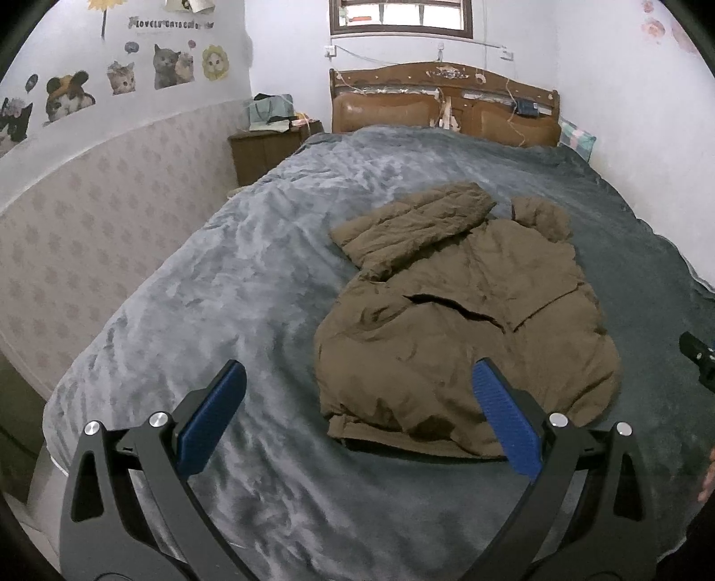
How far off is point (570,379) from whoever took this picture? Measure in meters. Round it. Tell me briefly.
Point (570,379) lies at roughly 0.25 m from the camera.

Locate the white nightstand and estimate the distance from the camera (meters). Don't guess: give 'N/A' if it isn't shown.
N/A

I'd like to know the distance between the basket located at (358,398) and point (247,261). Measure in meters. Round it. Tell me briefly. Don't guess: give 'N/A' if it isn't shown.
N/A

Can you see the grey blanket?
Yes.

